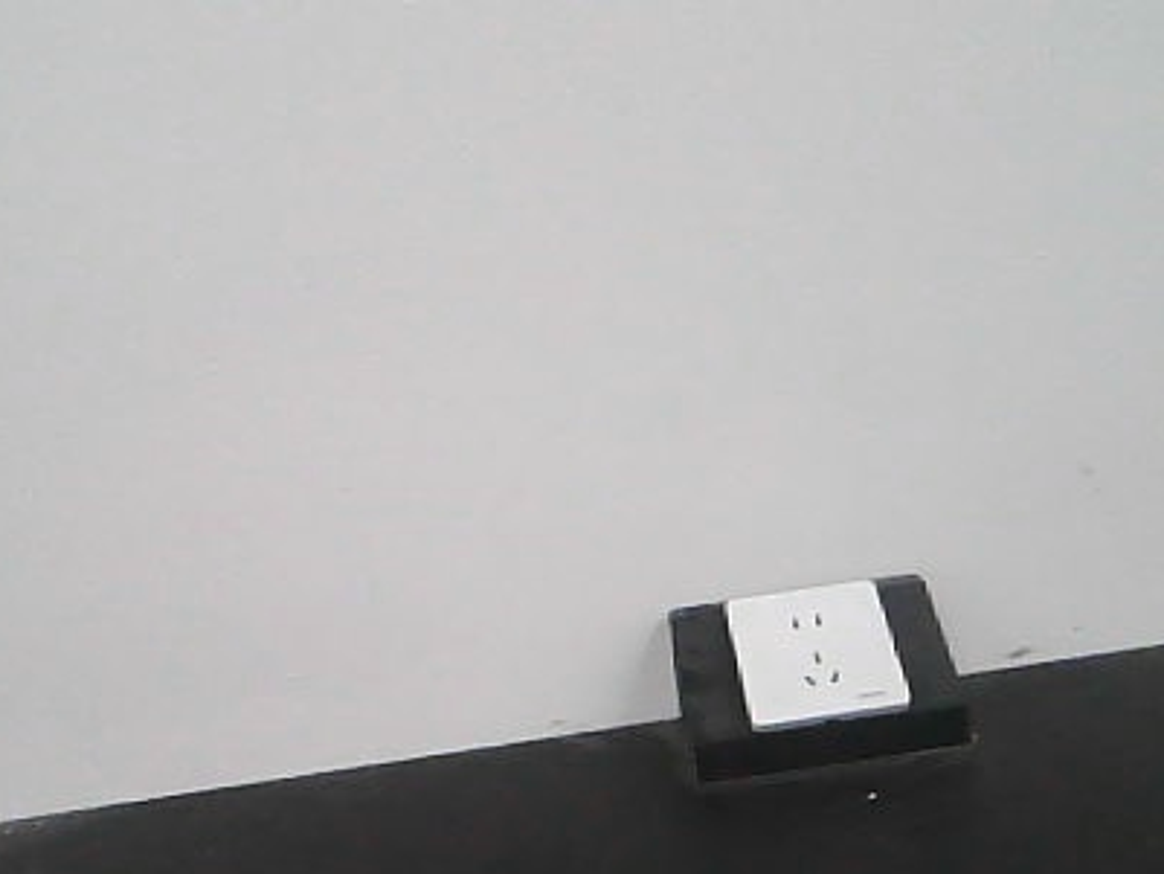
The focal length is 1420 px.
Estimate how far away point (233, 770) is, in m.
0.815
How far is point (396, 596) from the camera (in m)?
0.789
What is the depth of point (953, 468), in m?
0.793
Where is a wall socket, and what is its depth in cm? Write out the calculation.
Location: (817, 654)
Edge pixels: (739, 667), (891, 642)
Size in the image = √((891 − 739)² + (667 − 642)²) = 154 px
Actual size ≈ 8.4 cm
Depth = focal length × actual size / size in the image = 1420 × 8.4 / 154 = 77.5 cm
